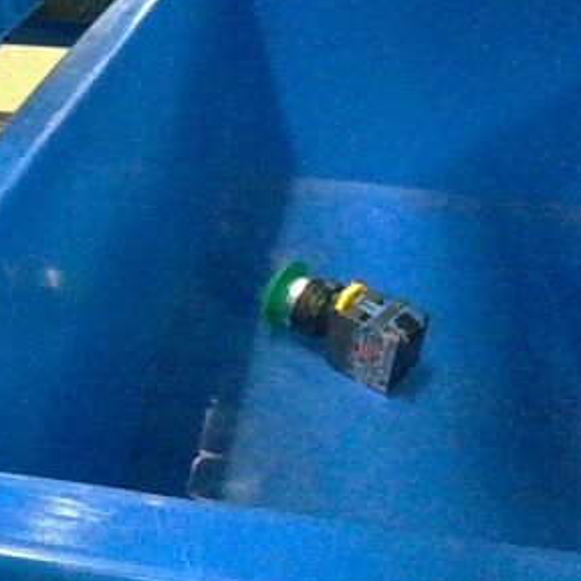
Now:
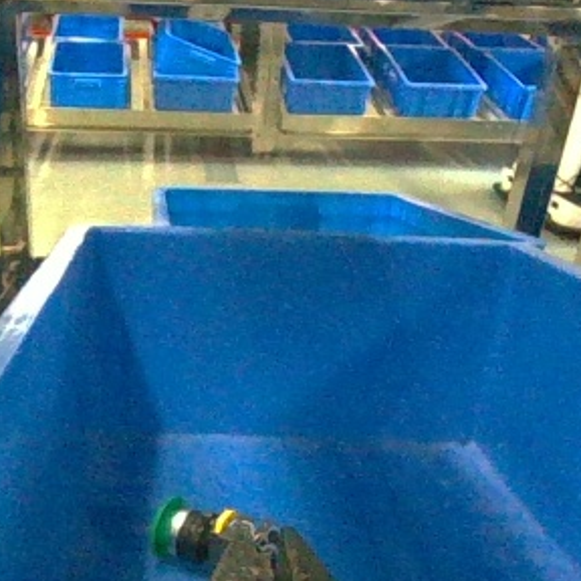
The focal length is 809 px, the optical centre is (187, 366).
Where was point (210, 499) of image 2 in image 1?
[340, 263]
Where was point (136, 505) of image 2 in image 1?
[256, 262]
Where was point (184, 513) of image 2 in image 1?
[305, 281]
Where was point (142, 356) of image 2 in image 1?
[281, 83]
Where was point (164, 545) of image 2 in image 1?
[278, 315]
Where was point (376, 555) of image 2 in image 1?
[526, 347]
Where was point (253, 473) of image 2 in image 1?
[396, 234]
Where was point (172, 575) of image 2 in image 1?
[283, 352]
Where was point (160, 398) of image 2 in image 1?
[299, 135]
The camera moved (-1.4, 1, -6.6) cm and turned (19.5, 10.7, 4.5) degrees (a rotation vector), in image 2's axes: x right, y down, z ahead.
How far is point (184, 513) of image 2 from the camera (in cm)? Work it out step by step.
Match in image 1: (305, 281)
Lens distortion: small
Corrected for the turn = (305, 281) rotated by (-19.5, -10.7, -4.5) degrees = (157, 557)
Disparity in y = 557 - 513 = 44 px
Pixels from centre = 557 - 366 = 191 px
Depth = (focal length · move down - pixels from centre · move ahead) / disparity = (809 · 1 - 191 · (-6.6)) / 44 = (809 - (-1260.6)) / 44 = 2069.6 / 44 = 47.0 cm
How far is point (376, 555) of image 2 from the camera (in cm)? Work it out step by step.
Match in image 1: (526, 347)
Lens distortion: small
Corrected for the turn = (526, 347) rotated by (-19.5, -10.7, -4.5) degrees = (378, 603)
Disparity in y = 603 - 555 = 48 px
Pixels from centre = 603 - 366 = 237 px
Depth = (focal length · move down - pixels from centre · move ahead) / disparity = (809 · 1 - 237 · (-6.6)) / 48 = (809 - (-1564.2)) / 48 = 2373.2 / 48 = 49.4 cm
